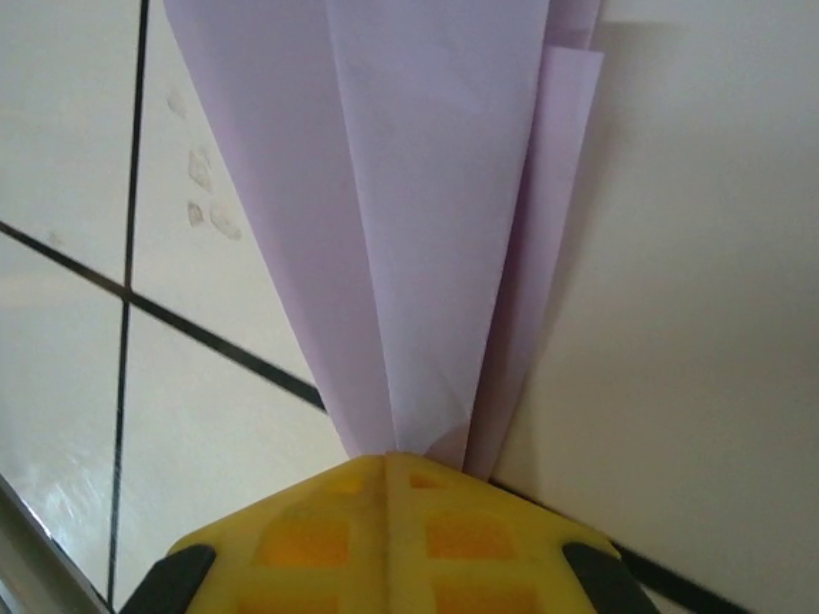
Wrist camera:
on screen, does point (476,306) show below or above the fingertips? above
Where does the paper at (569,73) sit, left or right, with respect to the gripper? right
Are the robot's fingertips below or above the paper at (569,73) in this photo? below
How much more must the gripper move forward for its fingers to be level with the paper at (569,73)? 6 millimeters
